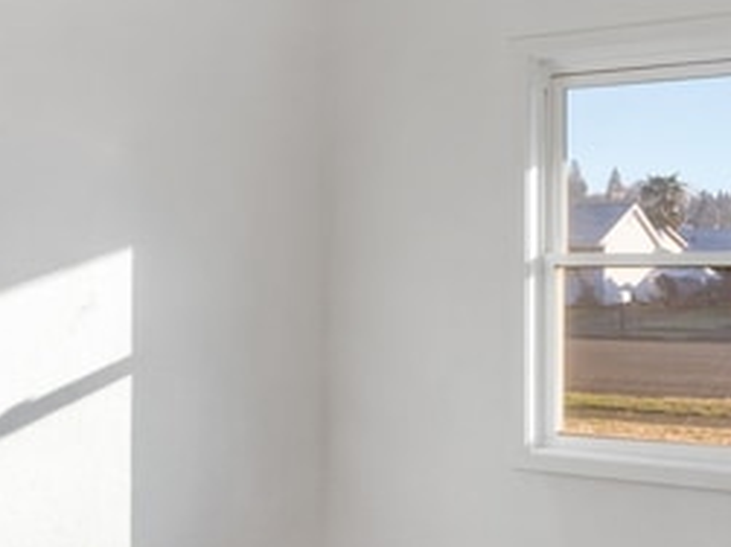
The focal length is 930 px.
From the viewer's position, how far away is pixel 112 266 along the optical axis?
9.34 ft

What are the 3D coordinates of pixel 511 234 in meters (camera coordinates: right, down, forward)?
(0.51, -0.14, 3.16)

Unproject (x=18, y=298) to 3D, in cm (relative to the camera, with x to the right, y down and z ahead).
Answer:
(-86, 6, 261)

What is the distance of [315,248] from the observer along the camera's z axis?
356cm

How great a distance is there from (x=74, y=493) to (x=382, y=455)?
43.4 inches

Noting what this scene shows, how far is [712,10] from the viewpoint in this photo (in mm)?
2735

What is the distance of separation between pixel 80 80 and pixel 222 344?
37.0 inches

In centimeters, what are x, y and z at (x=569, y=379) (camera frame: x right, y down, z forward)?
(72, 37, 321)

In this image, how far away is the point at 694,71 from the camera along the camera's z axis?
2.90 meters

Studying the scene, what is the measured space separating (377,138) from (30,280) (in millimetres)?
1323

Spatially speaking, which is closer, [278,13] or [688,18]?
[688,18]

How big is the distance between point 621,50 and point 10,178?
5.99 feet

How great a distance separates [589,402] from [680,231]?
0.67 meters

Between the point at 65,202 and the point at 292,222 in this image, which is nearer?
the point at 65,202

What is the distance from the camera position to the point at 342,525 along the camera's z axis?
357cm

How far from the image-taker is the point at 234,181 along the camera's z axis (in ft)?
10.6

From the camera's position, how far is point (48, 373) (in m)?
2.68

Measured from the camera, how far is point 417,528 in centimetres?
338

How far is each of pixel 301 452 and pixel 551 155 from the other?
1.41 meters

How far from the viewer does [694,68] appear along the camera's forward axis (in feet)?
9.50
